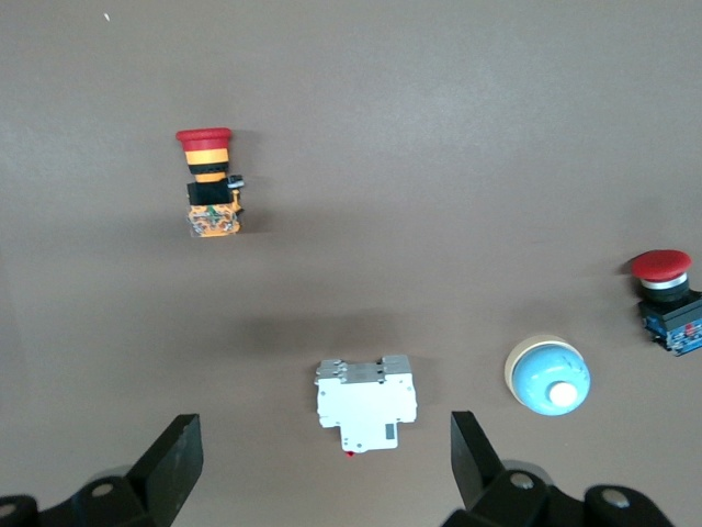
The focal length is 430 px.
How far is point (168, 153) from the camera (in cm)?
32.5
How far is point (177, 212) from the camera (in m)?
0.335
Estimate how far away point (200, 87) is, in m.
0.314
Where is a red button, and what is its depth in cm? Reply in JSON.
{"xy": [668, 302], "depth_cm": 32.9}
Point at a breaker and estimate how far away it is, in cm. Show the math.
Pixel: (365, 401)
Endpoints: (317, 409), (416, 398)
Span in the image = sqrt((416 - 317)^2 + (409 - 398)^2) = 100 px
Actual span: about 7.9 cm
Depth = focal length * actual span / span in the image = 430 * 7.9 / 100 = 34.0 cm
